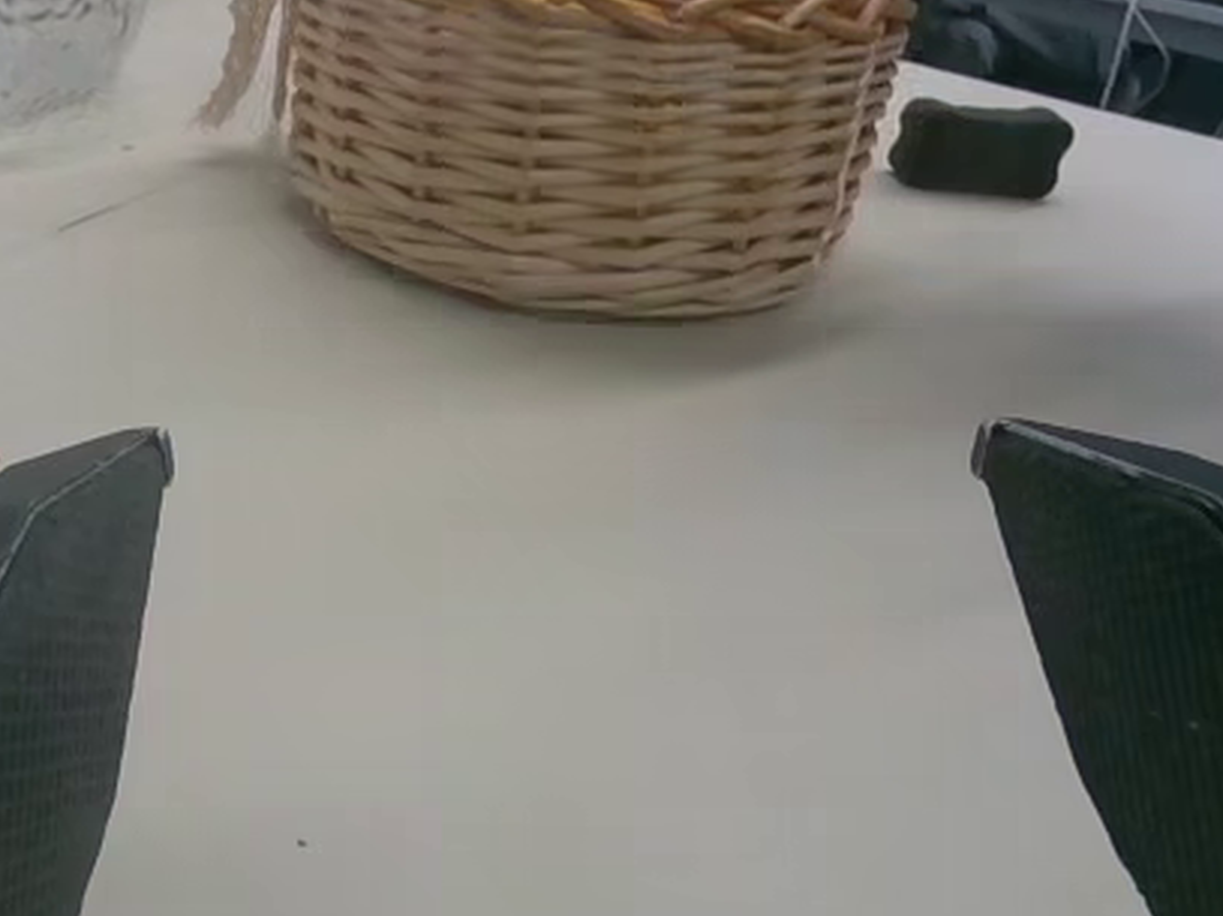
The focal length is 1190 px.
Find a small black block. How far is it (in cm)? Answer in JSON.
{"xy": [975, 148], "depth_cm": 50.2}
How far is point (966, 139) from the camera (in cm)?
49.9
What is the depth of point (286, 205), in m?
0.40
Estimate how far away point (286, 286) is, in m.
0.35
